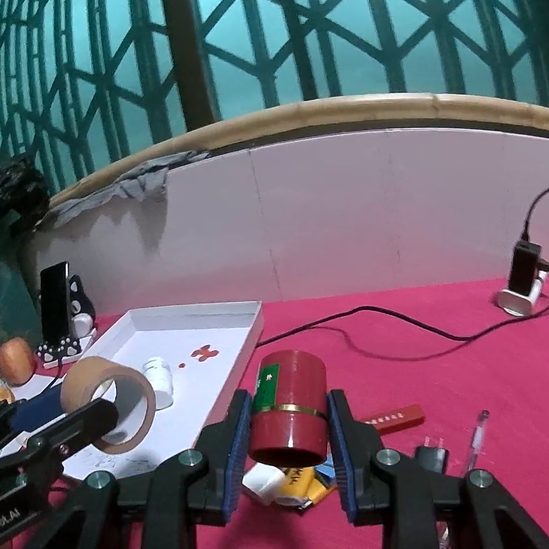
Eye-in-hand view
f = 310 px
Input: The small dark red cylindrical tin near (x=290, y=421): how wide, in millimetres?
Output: about 27 mm
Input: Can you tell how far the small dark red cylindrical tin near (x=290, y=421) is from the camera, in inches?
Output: about 4 in
